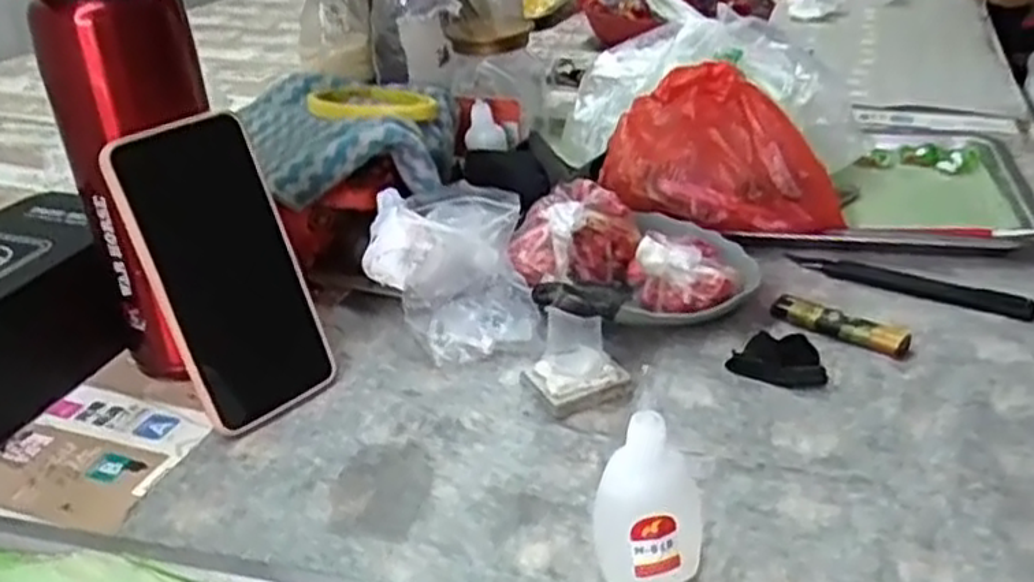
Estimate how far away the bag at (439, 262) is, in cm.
55.9
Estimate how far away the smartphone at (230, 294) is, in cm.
47.7
